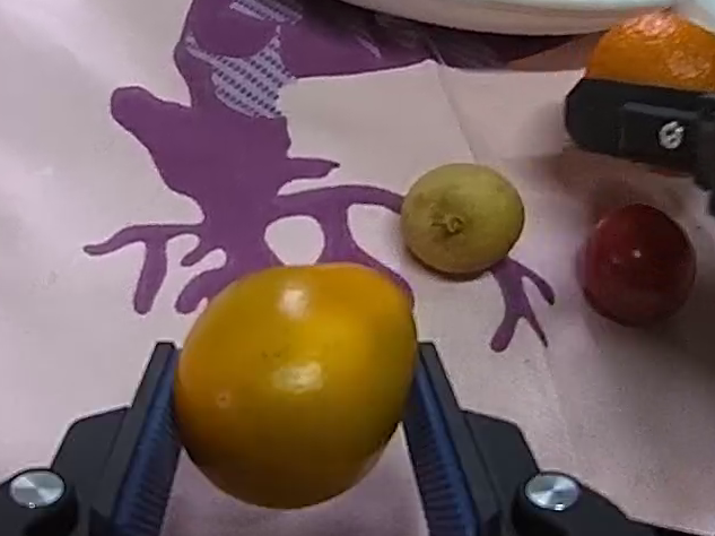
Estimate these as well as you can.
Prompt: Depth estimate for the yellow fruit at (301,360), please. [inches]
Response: Roughly 3.7 inches

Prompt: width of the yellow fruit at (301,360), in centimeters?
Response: Roughly 3.5 centimeters

